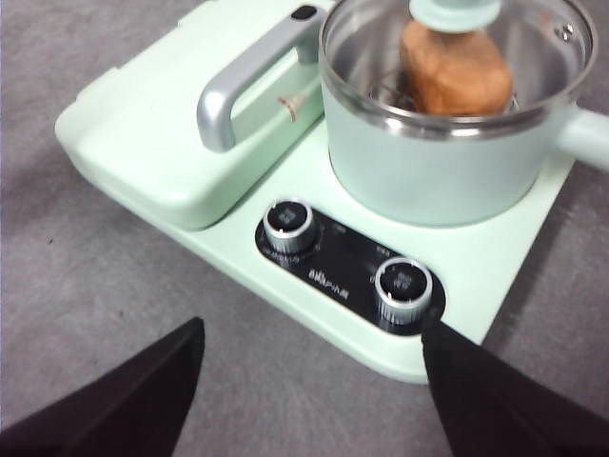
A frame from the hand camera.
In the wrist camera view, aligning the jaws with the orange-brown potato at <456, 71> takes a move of 0.084 metres to the right and 0.066 metres up.
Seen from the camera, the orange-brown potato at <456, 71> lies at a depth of 0.253 metres.
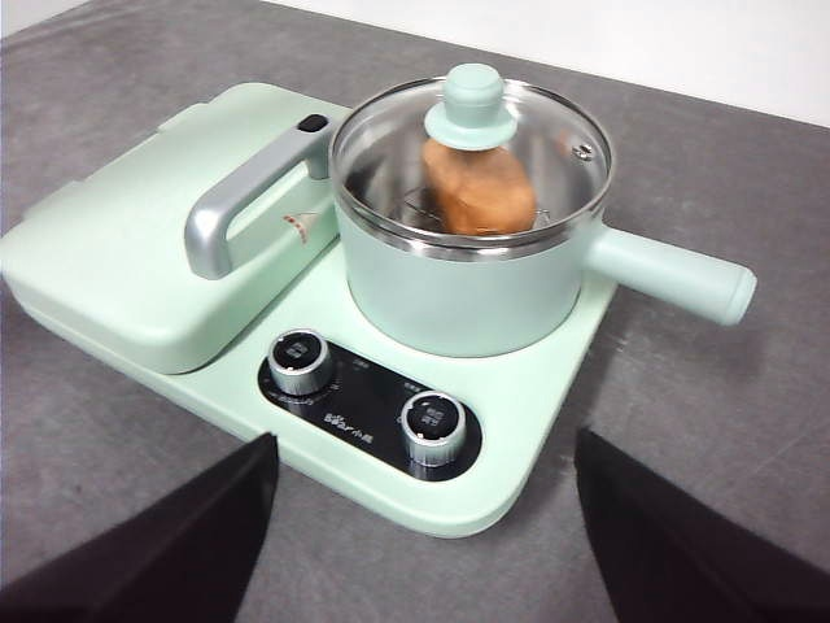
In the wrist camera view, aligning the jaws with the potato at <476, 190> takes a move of 0.028 metres to the right and 0.017 metres up.
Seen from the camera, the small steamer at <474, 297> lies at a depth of 0.308 metres.
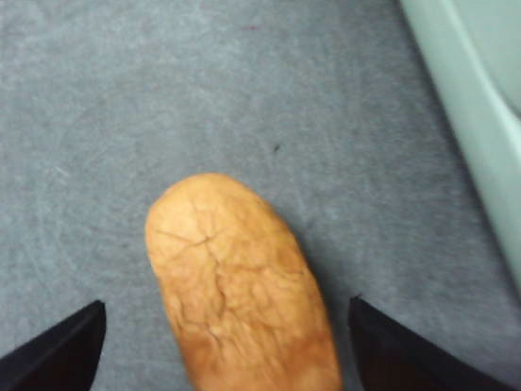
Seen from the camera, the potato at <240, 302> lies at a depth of 0.130 metres.
